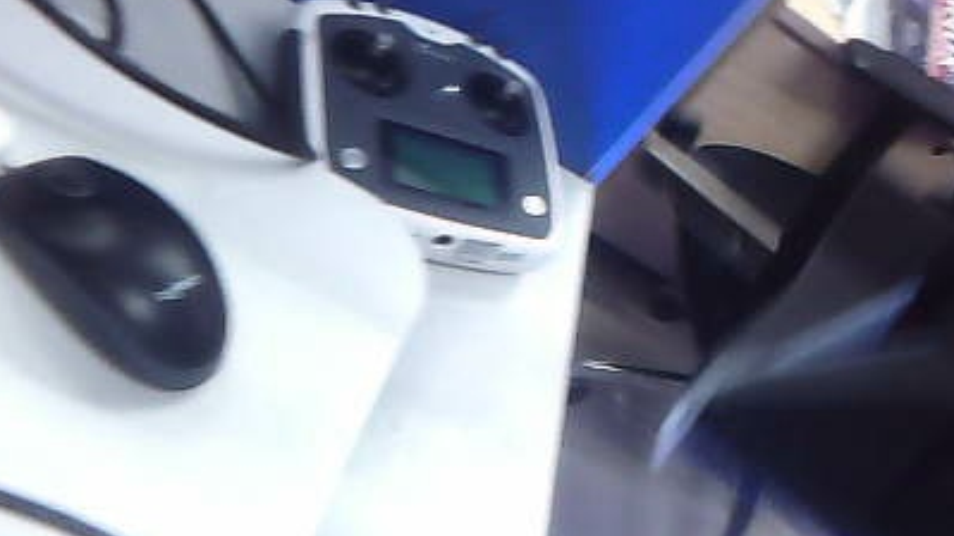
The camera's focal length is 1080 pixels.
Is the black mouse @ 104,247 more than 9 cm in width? No.
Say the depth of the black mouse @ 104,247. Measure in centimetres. The camera is 41 cm from the black mouse @ 104,247.
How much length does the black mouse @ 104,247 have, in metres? About 0.11 m.
